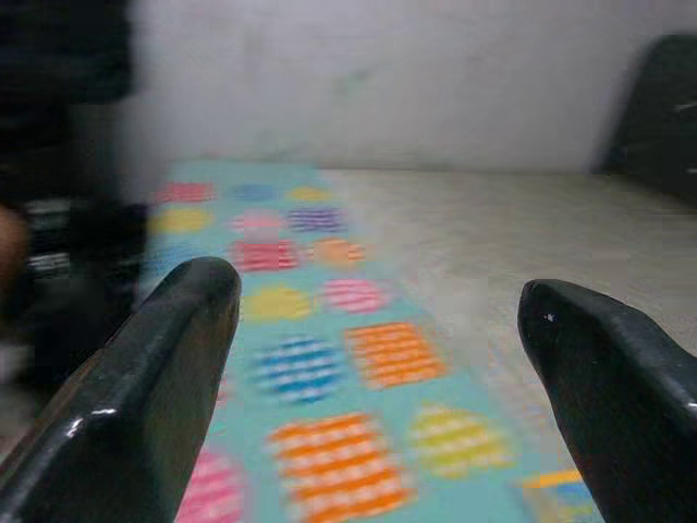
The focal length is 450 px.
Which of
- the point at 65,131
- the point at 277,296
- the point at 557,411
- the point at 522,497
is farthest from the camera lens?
the point at 65,131

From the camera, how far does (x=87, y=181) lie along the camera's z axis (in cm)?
92.3

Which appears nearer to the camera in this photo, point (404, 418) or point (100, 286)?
point (404, 418)

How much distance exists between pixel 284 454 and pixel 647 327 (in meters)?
0.466

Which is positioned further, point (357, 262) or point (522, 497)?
point (357, 262)

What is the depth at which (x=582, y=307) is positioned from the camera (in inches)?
3.18

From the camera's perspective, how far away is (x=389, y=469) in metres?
0.479

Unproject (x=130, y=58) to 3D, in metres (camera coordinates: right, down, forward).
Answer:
(-0.469, -0.426, 0.918)

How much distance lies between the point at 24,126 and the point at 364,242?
2.293 ft

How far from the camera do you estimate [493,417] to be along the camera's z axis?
22.35 inches

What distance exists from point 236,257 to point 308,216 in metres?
0.261

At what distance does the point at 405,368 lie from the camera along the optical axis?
628mm

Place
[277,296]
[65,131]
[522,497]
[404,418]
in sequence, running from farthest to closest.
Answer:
[65,131]
[277,296]
[404,418]
[522,497]

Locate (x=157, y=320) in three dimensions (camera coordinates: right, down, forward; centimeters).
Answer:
(-3.2, 0.9, 7.1)

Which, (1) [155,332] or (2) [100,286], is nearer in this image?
(1) [155,332]

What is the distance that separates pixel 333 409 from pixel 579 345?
1.629ft

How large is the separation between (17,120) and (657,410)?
107.2cm

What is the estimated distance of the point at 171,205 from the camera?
3.254 ft

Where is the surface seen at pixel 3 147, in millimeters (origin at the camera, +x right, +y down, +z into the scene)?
(-675, -222, 850)

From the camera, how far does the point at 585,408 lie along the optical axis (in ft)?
0.251

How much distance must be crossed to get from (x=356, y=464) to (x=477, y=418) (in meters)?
0.175

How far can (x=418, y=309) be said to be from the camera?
768mm

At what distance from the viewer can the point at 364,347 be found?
25.89 inches
